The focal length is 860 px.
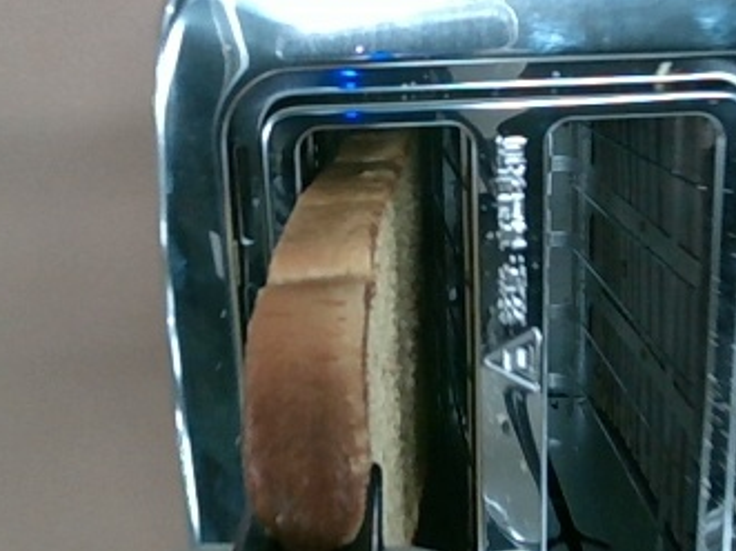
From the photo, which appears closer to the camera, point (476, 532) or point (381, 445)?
point (381, 445)

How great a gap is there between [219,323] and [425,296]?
51 millimetres

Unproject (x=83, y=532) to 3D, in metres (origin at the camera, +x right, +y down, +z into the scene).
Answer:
(-0.133, 0.119, 0.417)

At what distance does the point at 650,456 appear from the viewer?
0.791 ft

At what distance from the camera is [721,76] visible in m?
0.170

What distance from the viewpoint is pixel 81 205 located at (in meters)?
0.366

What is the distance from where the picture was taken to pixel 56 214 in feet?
1.204

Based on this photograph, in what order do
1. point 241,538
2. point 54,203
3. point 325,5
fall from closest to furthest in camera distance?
point 241,538 < point 325,5 < point 54,203

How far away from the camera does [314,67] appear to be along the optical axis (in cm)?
16.9

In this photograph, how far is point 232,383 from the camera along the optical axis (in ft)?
0.625

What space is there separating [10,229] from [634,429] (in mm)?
266

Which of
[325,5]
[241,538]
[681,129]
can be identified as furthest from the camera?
[681,129]

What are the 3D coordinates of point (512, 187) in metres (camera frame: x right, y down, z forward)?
(0.030, -0.018, 0.178)

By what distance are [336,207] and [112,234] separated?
0.242 m

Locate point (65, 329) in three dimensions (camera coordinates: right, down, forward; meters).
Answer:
(-0.133, 0.023, 0.384)

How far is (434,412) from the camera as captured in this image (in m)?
0.208

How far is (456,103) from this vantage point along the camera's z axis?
17.1cm

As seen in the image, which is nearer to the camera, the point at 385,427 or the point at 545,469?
the point at 385,427

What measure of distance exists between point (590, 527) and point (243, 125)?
0.557ft

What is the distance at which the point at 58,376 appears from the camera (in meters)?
0.391

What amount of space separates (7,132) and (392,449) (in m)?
0.255

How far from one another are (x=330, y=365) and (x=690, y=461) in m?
0.126

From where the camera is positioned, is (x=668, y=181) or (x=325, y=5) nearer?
(x=325, y=5)
